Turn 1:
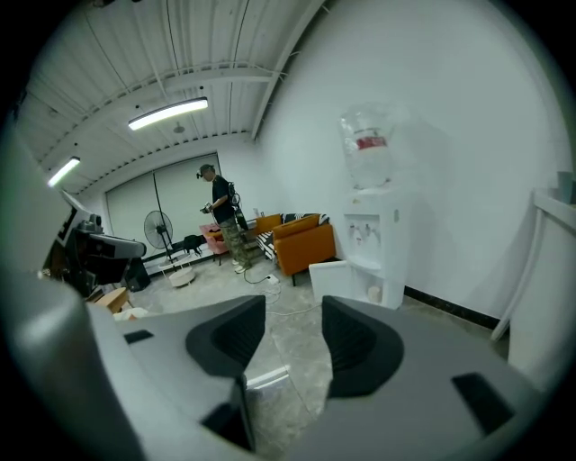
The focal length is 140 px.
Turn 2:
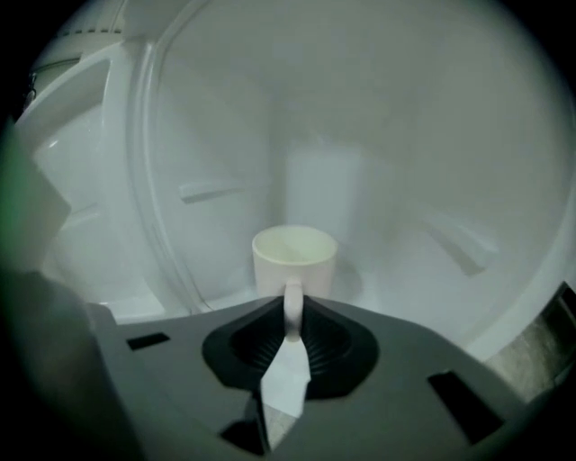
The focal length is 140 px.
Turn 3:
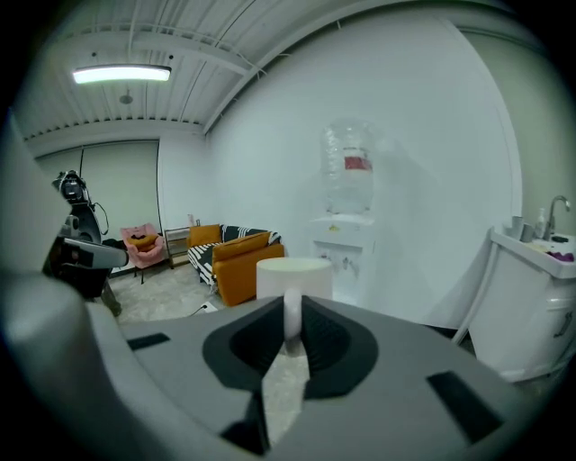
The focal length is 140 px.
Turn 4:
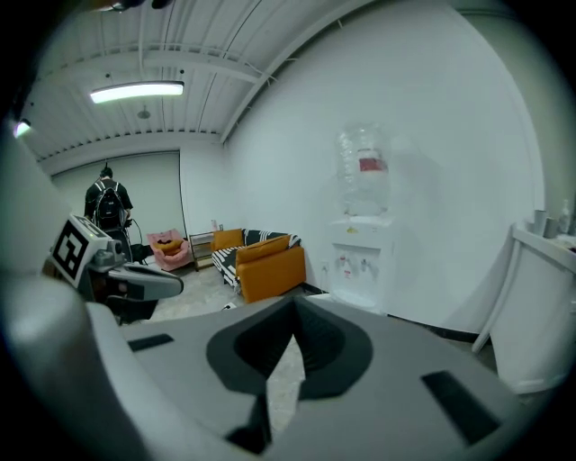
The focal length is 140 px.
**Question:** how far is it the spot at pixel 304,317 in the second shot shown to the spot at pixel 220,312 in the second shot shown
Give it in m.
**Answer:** 0.06

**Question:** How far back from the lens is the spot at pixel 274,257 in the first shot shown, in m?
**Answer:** 1.38

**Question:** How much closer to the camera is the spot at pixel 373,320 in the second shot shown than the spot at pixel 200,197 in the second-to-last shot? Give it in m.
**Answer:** 2.44

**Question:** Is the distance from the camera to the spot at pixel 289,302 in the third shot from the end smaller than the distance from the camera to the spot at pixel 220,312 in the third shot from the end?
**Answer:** No

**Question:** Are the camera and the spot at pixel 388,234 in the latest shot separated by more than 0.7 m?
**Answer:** No

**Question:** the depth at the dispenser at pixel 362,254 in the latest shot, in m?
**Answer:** 0.57

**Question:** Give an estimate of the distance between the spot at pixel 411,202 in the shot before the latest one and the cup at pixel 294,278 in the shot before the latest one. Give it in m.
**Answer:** 0.87

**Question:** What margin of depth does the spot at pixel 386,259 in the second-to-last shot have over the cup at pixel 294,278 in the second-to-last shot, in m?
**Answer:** 0.65

